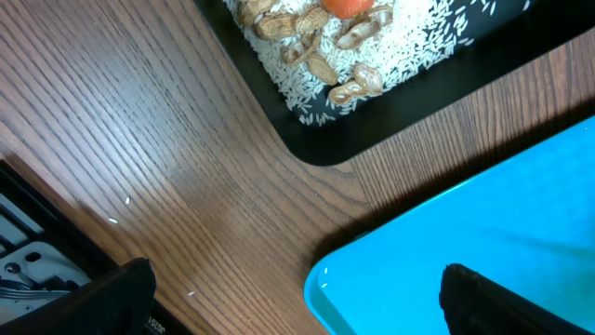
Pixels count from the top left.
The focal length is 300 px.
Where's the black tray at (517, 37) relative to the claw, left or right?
right
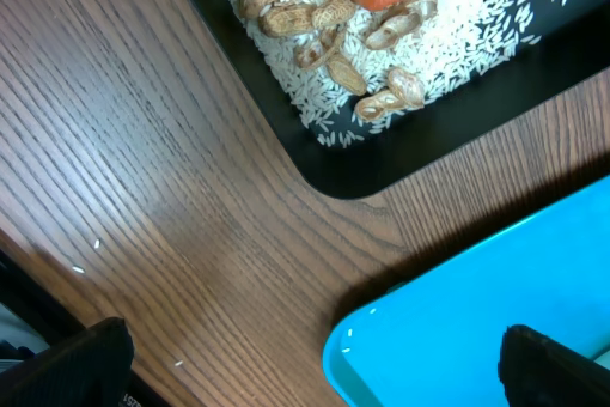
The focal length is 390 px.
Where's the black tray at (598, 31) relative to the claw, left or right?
right
